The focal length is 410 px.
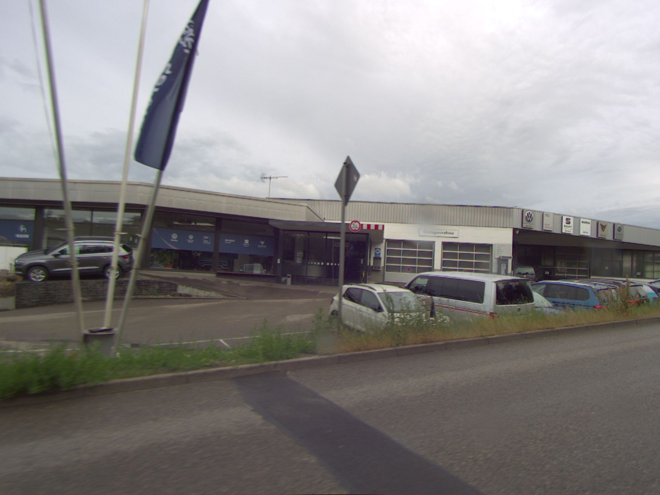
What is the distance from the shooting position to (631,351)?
6.33 metres

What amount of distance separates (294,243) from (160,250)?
404 inches

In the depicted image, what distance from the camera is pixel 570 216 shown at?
30.6 meters

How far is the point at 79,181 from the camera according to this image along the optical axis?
19.8 m

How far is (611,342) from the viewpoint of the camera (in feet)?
22.7

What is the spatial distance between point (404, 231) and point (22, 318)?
22.3m

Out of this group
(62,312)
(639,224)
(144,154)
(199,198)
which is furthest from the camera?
(639,224)

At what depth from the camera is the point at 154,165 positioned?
6593 mm

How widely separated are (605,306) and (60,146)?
11772 millimetres

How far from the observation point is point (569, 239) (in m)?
37.1

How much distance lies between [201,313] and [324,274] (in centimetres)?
1046

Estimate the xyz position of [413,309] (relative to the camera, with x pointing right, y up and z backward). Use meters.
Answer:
(1.63, -1.16, -7.85)

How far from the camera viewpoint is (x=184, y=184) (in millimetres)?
20321

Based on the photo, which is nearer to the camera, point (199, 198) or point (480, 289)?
point (480, 289)

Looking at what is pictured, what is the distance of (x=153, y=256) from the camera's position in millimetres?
21388

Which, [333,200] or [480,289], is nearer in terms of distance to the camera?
[480,289]

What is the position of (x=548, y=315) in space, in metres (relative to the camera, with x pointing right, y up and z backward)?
(4.73, -1.41, -8.70)

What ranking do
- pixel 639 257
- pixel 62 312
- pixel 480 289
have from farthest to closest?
pixel 639 257
pixel 62 312
pixel 480 289

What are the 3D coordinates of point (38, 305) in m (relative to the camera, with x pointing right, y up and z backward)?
(-10.62, -2.03, -14.99)

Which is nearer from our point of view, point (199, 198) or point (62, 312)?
point (62, 312)

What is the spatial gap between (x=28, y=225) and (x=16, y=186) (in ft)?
8.59

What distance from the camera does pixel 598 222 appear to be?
31.7 m

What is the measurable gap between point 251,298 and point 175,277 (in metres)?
4.34
